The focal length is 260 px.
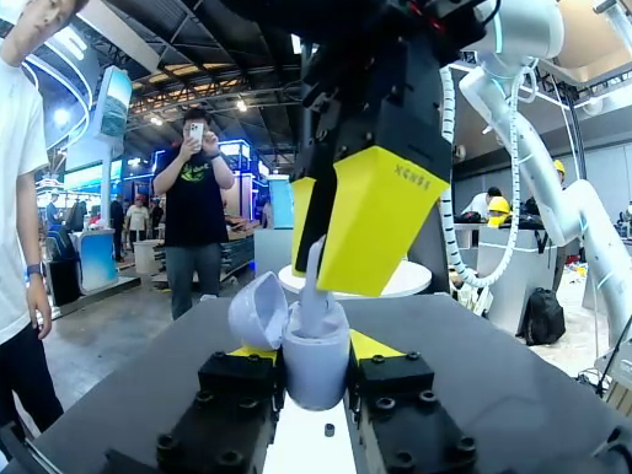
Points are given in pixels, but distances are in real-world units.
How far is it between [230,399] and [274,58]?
6078 mm

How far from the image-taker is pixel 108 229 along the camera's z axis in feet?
7.806

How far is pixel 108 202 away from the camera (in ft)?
8.261

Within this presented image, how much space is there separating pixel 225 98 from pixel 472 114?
5.752 meters

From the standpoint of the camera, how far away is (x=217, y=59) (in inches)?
182.94

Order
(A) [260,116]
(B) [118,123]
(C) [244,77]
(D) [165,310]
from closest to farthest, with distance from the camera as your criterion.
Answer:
(D) [165,310] → (B) [118,123] → (C) [244,77] → (A) [260,116]

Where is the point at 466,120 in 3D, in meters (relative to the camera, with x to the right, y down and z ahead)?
(3.392, -2.605, 4.686)

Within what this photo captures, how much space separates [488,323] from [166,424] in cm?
57.6

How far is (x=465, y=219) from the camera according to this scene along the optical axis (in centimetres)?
251.5

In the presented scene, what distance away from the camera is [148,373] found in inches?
11.04

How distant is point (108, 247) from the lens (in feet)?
7.898

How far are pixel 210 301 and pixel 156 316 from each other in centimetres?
194.3

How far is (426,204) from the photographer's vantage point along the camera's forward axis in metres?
0.065

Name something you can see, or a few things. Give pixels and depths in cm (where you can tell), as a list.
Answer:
- white earbud (315, 256)
- lavender earbud case (315, 361): 8.5 cm

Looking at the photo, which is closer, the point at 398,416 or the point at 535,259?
the point at 398,416

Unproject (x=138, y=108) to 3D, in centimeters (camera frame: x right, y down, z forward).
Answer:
(-451.0, -324.7, 482.3)

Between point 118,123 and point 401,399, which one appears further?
point 118,123

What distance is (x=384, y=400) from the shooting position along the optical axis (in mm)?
66
